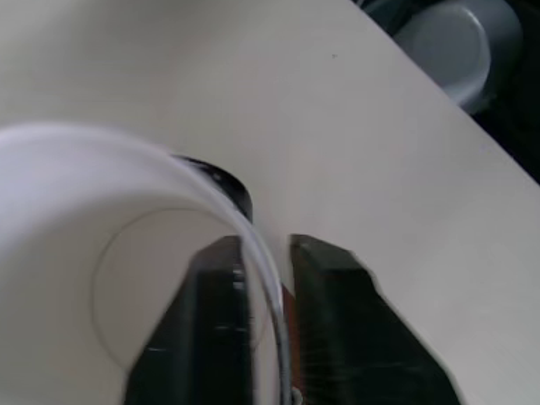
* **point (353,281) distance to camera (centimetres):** 7.7
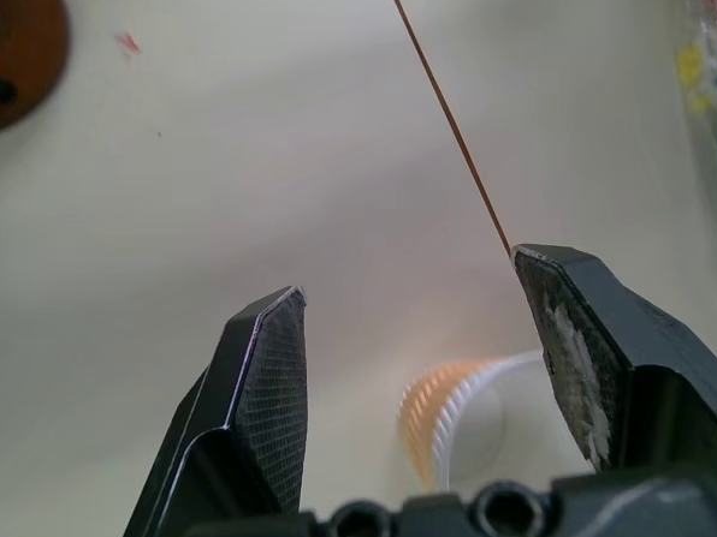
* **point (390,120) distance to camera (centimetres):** 25.8
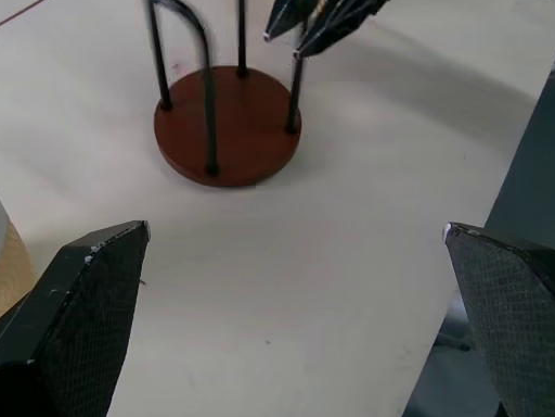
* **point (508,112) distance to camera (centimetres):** 36.1
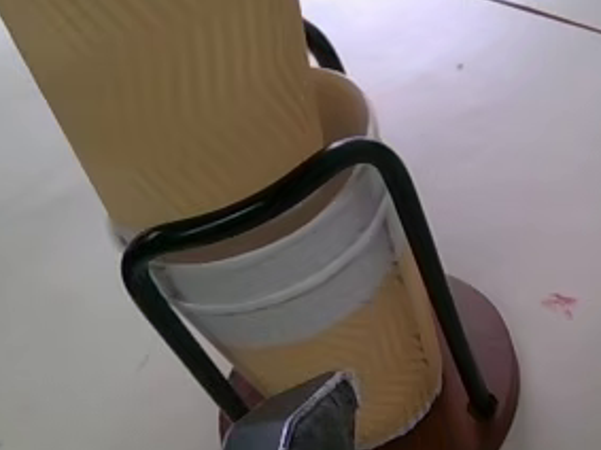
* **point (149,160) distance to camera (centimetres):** 17.9
